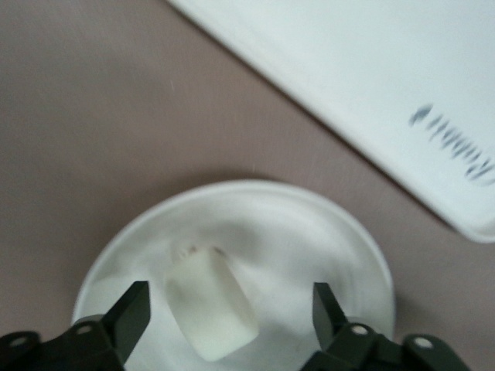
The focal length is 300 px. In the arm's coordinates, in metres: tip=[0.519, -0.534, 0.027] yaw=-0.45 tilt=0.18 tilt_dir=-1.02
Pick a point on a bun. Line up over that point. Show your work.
Bun: pixel (210, 305)
Going straight down, the gripper lands at: (230, 298)
Error right in the image ≈ -0.011 m
Error up in the image ≈ -0.002 m
Image right, in the arm's axes = (cos(yaw), sin(yaw)) = (cos(-0.45), sin(-0.45)) = (0.900, -0.435)
Image up, in the arm's axes = (-sin(yaw), cos(yaw)) = (0.435, 0.900)
Move = error right × image right + error up × image up = -0.011 × (0.900, -0.435) + (-0.002) × (0.435, 0.900) = (-0.011, 0.003) m
Target = tip + move = (0.519, -0.534) + (-0.011, 0.003) = (0.508, -0.531) m
Length of the move = √((-0.011)² + 0.003²) = 0.011 m
Lined up to begin with (within 0.02 m)? 0.011 < 0.02, so yes
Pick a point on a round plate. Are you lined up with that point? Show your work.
Round plate: pixel (309, 240)
Going straight down, the gripper lands at: (230, 298)
Error right in the image ≈ 0.054 m
Error up in the image ≈ 0.022 m
Image right, in the arm's axes = (cos(yaw), sin(yaw)) = (cos(-0.45), sin(-0.45)) = (0.900, -0.435)
Image up, in the arm's axes = (-sin(yaw), cos(yaw)) = (0.435, 0.900)
Move = error right × image right + error up × image up = 0.054 × (0.900, -0.435) + 0.022 × (0.435, 0.900) = (0.058, -0.004) m
Target = tip + move = (0.519, -0.534) + (0.058, -0.004) = (0.577, -0.538) m
Length of the move = √(0.058² + (-0.004)²) = 0.058 m
Lined up (within 0.02 m)? 0.058 ≥ 0.02, so no
